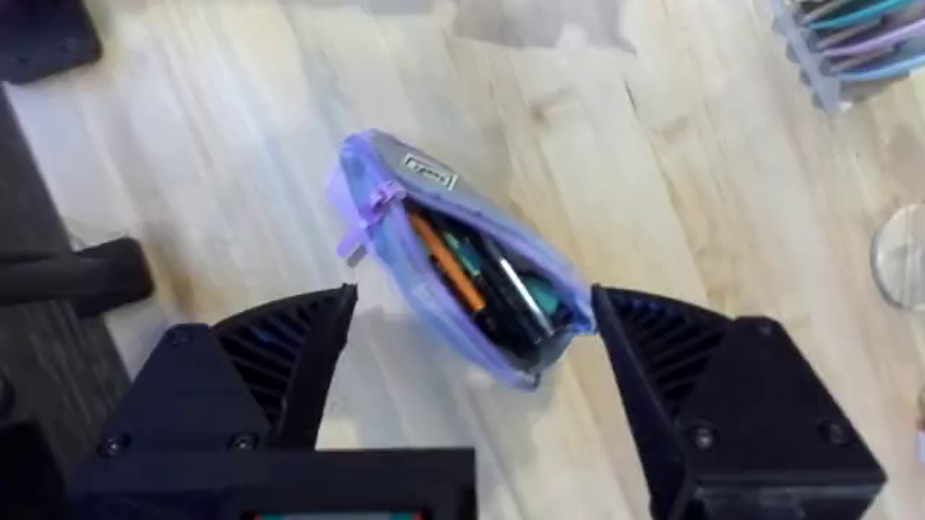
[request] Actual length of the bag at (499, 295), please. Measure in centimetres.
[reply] 21.0 centimetres
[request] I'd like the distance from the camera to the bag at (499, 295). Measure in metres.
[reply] 0.390 metres
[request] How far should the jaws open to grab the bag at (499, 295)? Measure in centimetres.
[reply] 9.0 centimetres
